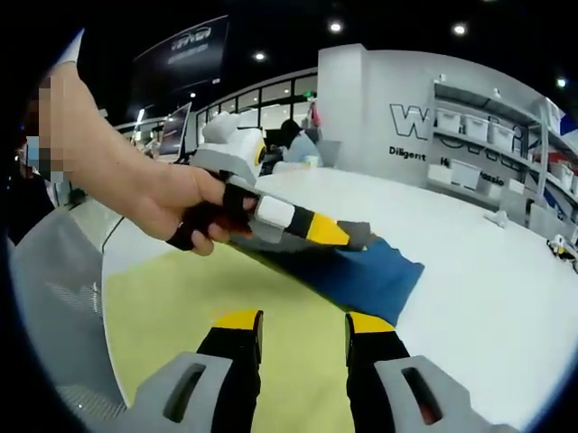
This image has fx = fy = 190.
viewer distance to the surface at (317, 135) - 250 centimetres
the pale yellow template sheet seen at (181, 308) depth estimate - 18 centimetres
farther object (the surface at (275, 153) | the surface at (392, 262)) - The surface at (275, 153)
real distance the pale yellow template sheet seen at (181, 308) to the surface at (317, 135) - 273 centimetres
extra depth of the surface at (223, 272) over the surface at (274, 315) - 6 centimetres
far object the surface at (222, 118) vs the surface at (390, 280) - The surface at (390, 280)
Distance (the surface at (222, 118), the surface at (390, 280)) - 29 centimetres
